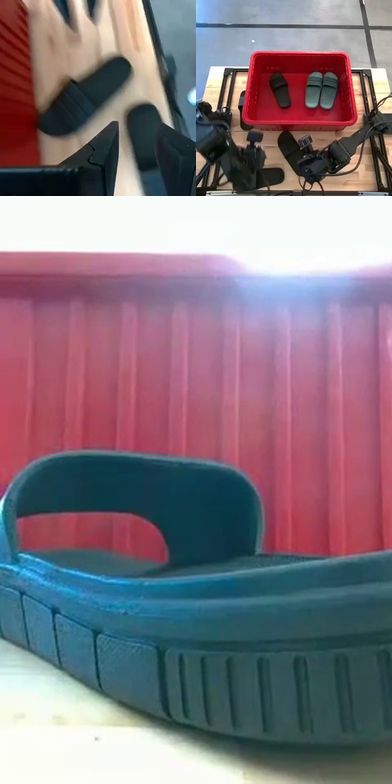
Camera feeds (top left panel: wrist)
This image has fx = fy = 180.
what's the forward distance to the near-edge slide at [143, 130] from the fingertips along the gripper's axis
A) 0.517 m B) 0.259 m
B
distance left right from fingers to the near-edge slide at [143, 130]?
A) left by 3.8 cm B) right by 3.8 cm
B
